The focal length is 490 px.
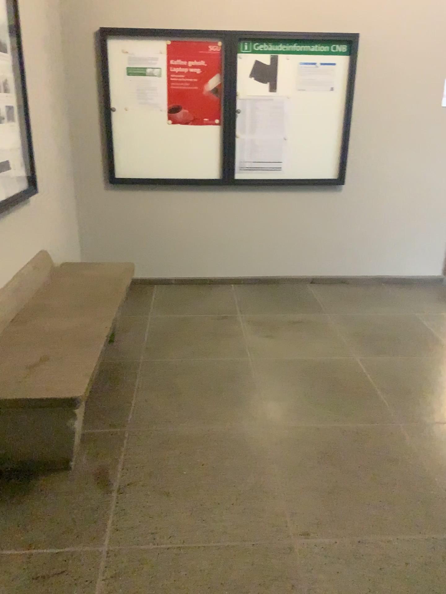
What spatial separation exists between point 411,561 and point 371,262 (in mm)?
3025

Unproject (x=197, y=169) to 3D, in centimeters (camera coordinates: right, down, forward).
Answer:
(-20, -99, 405)

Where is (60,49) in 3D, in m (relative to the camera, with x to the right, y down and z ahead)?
(-1.20, -1.79, 3.65)

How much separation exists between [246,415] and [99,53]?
2867 mm

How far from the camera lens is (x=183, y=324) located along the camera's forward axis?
3.56 metres

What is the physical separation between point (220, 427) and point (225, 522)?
61cm

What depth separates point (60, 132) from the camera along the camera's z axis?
352 cm

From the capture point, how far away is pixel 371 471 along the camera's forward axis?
2141mm

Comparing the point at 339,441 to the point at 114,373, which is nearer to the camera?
the point at 339,441

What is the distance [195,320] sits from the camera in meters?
3.64

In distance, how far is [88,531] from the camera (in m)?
1.81

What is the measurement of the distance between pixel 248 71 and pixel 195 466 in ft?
9.78

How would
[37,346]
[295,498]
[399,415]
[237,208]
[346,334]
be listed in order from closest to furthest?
[295,498] → [37,346] → [399,415] → [346,334] → [237,208]

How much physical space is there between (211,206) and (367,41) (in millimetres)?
1739

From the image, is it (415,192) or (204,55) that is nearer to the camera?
(204,55)

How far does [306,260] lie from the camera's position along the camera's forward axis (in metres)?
4.39

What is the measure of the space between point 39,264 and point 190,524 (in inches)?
68.6

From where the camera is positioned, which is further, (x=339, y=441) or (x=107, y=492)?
(x=339, y=441)

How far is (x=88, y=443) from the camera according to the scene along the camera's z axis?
7.50 feet

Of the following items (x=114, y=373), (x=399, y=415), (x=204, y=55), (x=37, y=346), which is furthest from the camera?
(x=204, y=55)

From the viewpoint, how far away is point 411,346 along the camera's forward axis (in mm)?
3275

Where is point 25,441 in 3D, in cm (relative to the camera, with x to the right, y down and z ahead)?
(-83, 64, 208)

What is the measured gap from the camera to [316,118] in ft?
13.0
